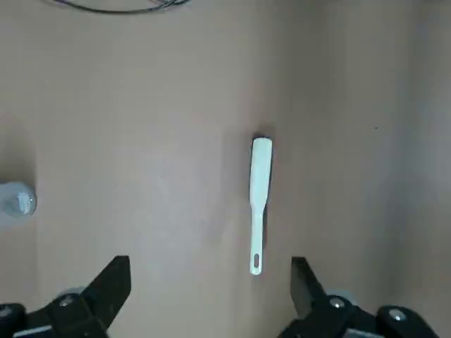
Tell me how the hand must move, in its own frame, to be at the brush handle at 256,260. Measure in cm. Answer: Right 6.1 cm, then down 17.3 cm, then forward 37.0 cm.
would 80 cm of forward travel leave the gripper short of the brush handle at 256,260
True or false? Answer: False.
